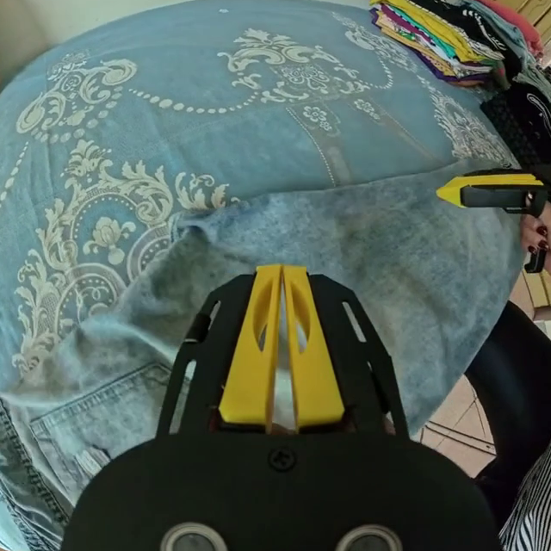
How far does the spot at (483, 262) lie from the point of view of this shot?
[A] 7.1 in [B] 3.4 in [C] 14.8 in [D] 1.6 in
[C] 14.8 in
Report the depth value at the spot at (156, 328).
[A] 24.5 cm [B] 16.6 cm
[A] 24.5 cm
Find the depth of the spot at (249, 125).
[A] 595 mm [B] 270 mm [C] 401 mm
[C] 401 mm
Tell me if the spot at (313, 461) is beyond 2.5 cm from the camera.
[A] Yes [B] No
[A] Yes
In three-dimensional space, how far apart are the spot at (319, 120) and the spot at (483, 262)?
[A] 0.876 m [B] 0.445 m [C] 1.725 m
[B] 0.445 m
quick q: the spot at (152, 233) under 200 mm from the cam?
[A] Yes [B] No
[B] No
